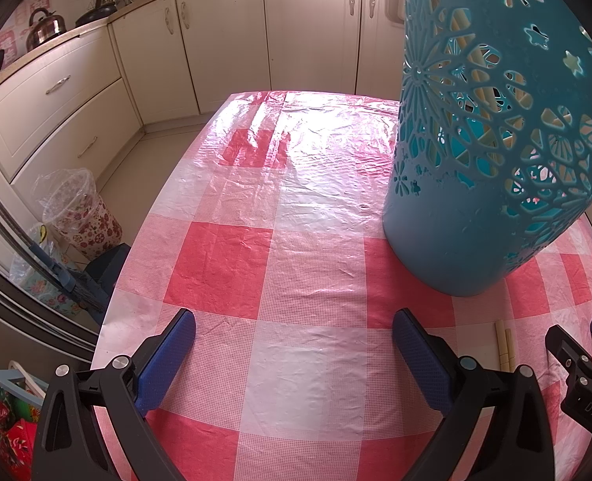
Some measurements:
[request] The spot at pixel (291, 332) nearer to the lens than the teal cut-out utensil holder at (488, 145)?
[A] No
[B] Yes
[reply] A
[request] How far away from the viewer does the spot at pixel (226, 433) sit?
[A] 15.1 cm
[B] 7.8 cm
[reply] B
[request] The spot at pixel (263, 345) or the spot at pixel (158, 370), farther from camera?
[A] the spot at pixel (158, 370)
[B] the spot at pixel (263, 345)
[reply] B
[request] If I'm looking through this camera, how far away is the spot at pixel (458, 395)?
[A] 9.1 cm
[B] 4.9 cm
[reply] B
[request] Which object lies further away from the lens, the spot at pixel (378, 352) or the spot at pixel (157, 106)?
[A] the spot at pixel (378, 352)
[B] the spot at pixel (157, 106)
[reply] B
